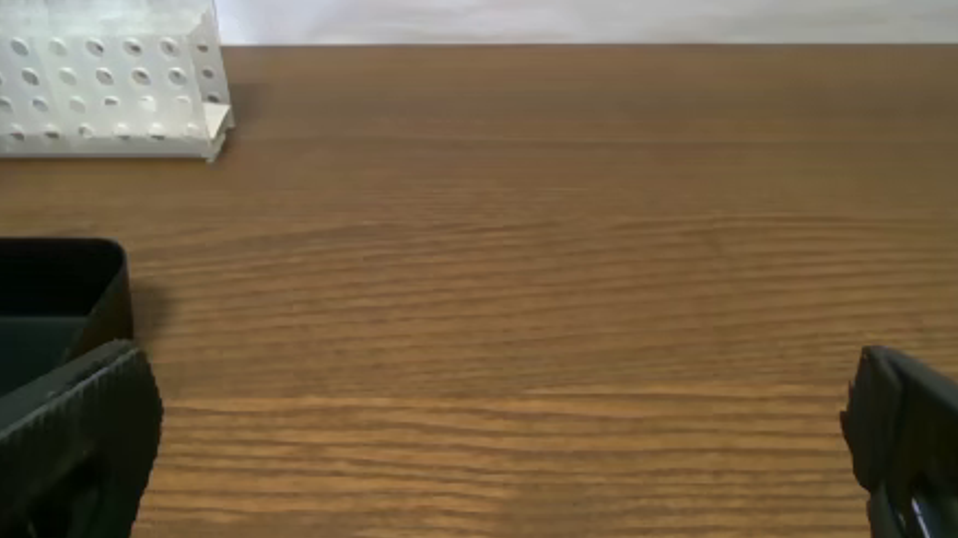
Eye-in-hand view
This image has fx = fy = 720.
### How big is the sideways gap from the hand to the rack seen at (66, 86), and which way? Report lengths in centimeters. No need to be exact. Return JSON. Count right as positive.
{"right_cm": -28}

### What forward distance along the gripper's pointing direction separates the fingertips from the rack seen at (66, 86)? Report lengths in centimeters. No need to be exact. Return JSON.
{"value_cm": 30}

